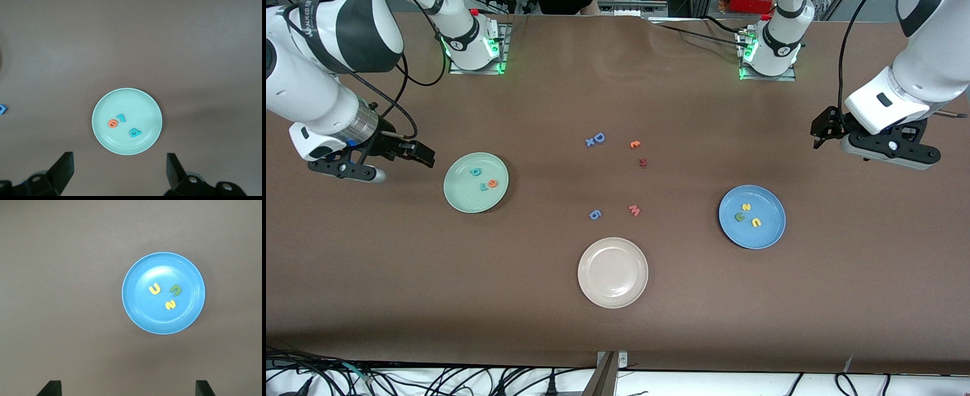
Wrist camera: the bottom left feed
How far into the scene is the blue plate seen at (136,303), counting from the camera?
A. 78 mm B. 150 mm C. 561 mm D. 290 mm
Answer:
C. 561 mm
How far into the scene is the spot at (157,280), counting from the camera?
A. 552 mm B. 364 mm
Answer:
A. 552 mm
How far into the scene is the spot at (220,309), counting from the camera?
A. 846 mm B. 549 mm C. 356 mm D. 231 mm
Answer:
B. 549 mm
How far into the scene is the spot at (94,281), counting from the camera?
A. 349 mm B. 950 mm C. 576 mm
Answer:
C. 576 mm
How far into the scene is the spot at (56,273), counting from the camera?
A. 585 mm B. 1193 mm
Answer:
A. 585 mm
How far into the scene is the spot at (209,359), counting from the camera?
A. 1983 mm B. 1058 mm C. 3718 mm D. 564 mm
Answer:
D. 564 mm
